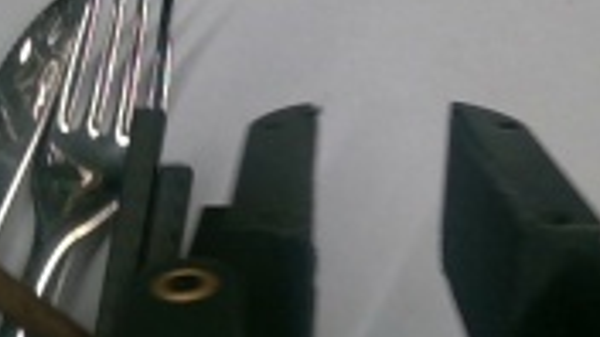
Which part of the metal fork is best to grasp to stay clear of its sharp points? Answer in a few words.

Its handle, away from the tines

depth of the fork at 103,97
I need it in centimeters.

16.6 centimeters

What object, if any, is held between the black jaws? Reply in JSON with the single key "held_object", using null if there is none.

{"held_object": null}

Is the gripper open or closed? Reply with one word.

Open

